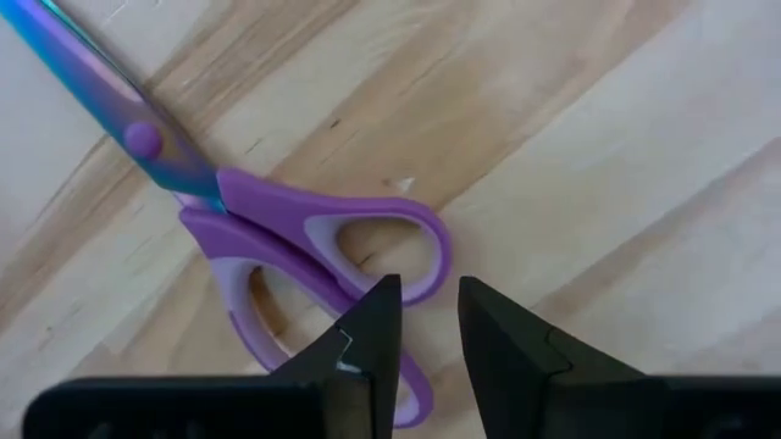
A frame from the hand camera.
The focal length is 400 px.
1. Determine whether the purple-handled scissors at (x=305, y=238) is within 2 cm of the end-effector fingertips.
no
